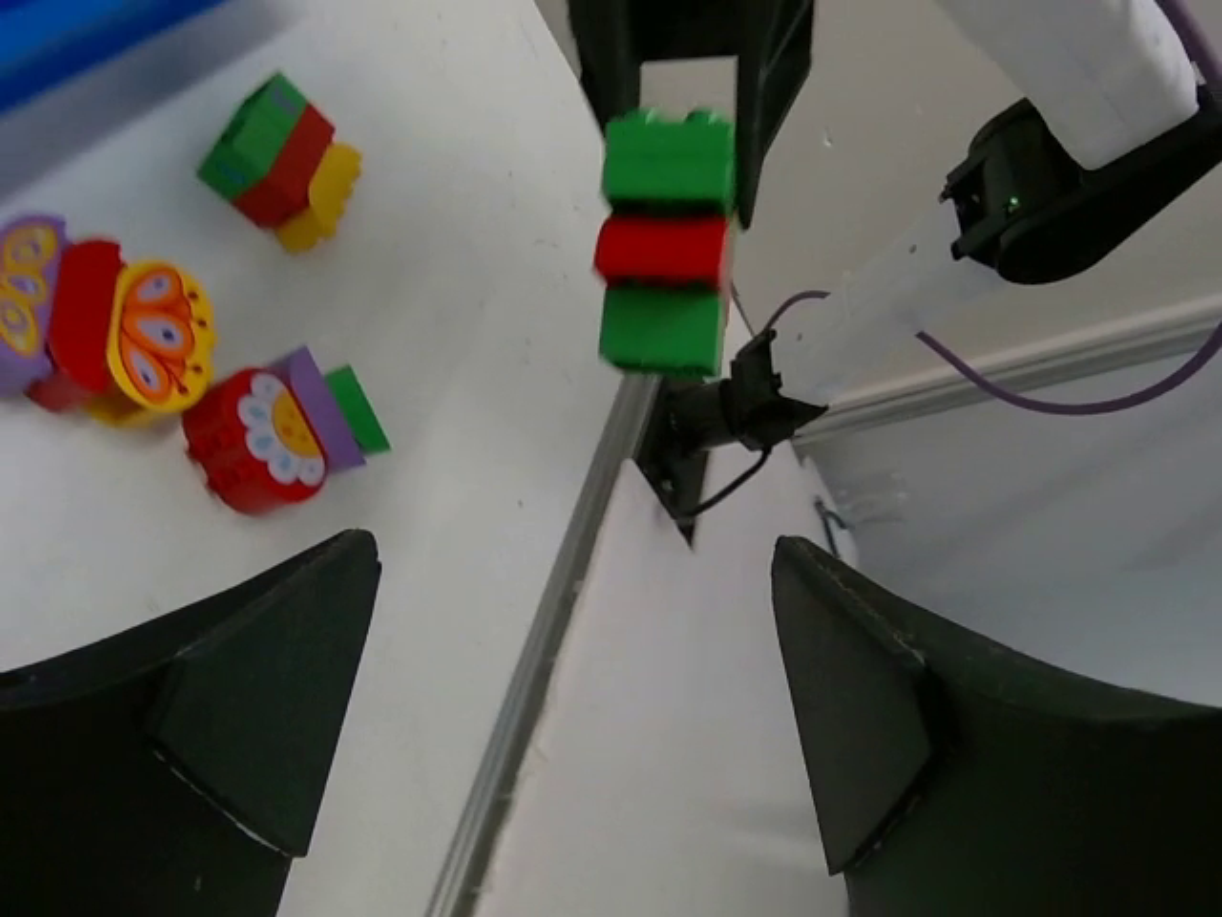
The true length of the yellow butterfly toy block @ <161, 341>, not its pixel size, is 66 mm.
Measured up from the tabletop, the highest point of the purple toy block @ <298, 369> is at 32 mm.
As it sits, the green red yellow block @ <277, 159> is 32 mm tall.
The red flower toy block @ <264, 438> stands 32 mm high.
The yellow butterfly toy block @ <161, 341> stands 32 mm high.
